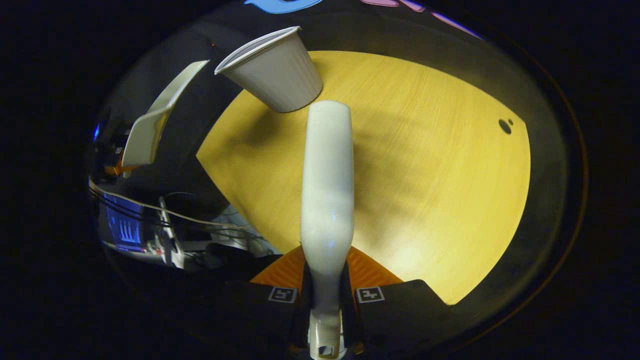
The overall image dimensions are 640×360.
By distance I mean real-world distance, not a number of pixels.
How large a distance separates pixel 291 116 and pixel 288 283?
1.299 feet

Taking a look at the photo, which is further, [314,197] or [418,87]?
[418,87]

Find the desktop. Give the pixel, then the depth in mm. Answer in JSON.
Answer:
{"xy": [425, 175], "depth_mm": 258}

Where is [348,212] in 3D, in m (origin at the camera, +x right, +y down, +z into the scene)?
(0.016, 0.020, 0.093)

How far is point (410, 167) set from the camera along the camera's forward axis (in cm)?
27.1

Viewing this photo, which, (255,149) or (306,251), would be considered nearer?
(306,251)

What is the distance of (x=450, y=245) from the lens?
0.689 ft

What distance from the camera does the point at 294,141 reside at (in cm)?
35.7

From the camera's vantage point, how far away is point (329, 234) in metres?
0.088

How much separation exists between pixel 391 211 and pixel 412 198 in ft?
0.165

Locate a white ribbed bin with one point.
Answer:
[272, 70]

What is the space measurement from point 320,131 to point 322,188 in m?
0.043

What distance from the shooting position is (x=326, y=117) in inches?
4.09

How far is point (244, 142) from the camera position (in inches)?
16.54

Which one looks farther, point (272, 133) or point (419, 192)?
point (272, 133)

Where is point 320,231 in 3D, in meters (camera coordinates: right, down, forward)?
(0.000, 0.031, 0.088)

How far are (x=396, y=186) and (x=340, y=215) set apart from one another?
22.4cm

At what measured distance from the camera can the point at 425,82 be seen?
25.8cm

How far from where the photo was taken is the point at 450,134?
24.2 centimetres
